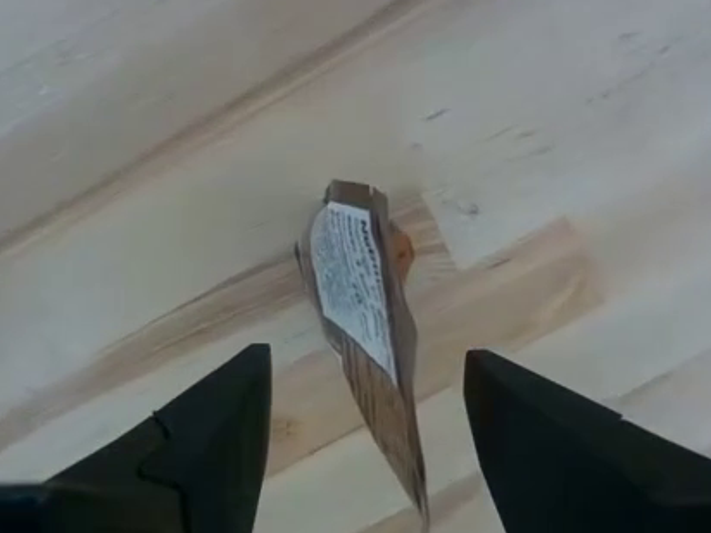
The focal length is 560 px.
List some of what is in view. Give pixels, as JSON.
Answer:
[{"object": "packet", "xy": [358, 294]}]

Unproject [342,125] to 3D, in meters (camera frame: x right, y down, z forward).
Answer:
(-0.005, -0.054, 0.214)

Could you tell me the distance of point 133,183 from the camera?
20.9 centimetres

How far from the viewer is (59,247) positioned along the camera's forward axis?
0.692ft

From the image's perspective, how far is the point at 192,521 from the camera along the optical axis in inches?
2.34

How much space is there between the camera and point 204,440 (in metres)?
0.07

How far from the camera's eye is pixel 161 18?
19.4 cm

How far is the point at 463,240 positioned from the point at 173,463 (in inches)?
7.42

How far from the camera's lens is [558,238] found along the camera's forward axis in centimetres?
24.1

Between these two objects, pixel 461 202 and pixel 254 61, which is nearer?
pixel 254 61

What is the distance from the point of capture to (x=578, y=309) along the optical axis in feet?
0.83

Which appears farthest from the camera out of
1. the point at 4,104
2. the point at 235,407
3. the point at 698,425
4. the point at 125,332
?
the point at 698,425

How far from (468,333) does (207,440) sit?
194mm

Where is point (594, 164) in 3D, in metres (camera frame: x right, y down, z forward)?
(0.097, -0.041, 0.234)

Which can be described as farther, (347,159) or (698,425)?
(698,425)

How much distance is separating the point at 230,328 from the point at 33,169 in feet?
0.32

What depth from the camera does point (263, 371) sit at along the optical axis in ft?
0.31

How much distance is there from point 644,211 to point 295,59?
0.16 m
